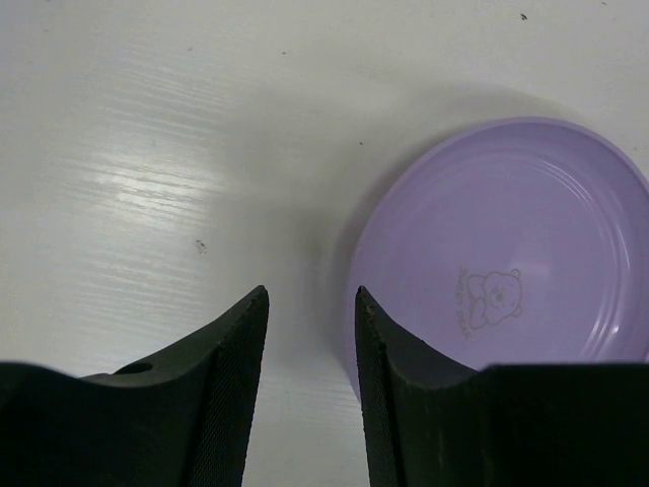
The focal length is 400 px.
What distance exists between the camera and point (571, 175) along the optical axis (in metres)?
0.23

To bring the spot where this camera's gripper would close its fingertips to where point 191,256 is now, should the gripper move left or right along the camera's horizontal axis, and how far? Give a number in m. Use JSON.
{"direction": "left", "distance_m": 0.061}

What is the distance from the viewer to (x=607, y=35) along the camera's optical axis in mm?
223

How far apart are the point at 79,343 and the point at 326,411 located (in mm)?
135

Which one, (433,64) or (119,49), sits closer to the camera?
(119,49)

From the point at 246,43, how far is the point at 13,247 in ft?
0.48

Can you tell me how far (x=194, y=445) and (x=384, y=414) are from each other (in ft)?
0.11

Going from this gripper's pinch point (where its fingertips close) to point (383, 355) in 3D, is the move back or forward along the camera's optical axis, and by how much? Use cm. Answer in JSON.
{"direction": "back", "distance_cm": 6.5}

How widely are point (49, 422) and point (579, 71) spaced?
278 millimetres

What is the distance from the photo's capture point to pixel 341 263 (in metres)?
0.21

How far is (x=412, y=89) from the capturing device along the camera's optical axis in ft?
0.68

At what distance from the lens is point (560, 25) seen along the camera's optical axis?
21.6 centimetres

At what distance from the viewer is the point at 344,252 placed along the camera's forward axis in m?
0.21

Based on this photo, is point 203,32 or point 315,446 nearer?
point 203,32

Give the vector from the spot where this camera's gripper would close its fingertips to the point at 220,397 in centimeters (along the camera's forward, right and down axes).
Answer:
(-6.6, -1.6, 1.5)

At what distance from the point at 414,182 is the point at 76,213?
16.8 cm

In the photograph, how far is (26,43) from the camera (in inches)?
6.76

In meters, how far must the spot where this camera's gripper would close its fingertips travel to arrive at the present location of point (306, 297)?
0.07

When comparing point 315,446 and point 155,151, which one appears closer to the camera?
point 155,151

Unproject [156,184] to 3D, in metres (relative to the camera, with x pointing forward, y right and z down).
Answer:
(0.191, -0.081, -0.030)

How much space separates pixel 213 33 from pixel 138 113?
5.1cm

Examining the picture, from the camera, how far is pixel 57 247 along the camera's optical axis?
0.19m

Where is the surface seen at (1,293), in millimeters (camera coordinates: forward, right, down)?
(185, -152, 22)

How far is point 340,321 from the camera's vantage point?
0.22 metres

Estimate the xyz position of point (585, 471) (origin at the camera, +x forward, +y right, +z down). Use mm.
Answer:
(29, 19, 17)
